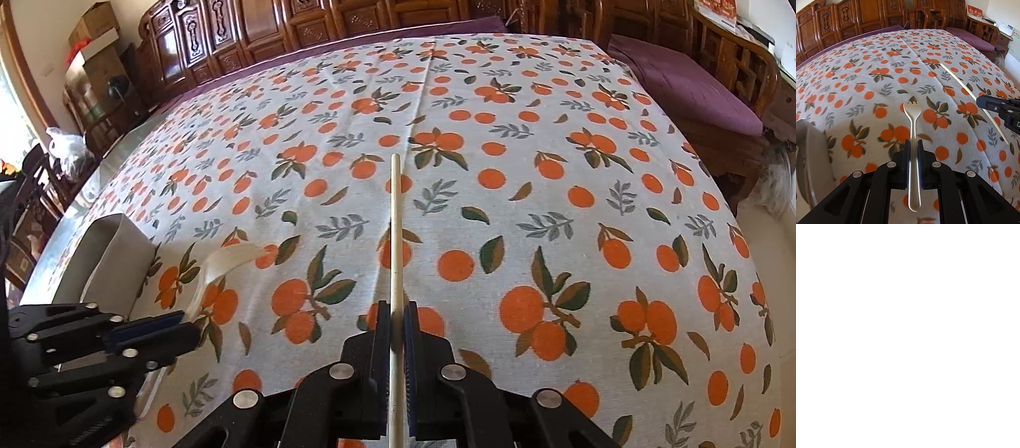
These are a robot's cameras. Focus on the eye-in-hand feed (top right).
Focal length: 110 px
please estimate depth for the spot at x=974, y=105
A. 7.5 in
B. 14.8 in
A. 7.5 in

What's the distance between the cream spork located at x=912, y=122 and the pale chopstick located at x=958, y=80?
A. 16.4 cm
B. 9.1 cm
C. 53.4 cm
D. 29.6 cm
A. 16.4 cm

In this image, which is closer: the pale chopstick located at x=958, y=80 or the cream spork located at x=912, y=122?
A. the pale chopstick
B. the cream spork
B. the cream spork

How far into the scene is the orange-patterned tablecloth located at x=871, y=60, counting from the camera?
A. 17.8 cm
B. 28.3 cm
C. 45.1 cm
B. 28.3 cm

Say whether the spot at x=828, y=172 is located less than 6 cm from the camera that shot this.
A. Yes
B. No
B. No

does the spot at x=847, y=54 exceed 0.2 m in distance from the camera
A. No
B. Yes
B. Yes

